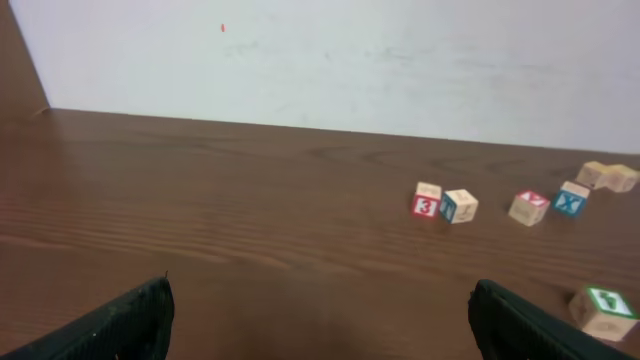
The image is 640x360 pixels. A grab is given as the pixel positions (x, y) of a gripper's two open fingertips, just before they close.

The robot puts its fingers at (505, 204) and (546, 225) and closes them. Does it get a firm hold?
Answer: Yes

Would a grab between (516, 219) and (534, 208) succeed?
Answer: Yes

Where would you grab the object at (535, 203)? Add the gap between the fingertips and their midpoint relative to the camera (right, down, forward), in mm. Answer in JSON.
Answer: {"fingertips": [[501, 203], [551, 226]], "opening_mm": 61, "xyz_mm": [257, 43, 407]}

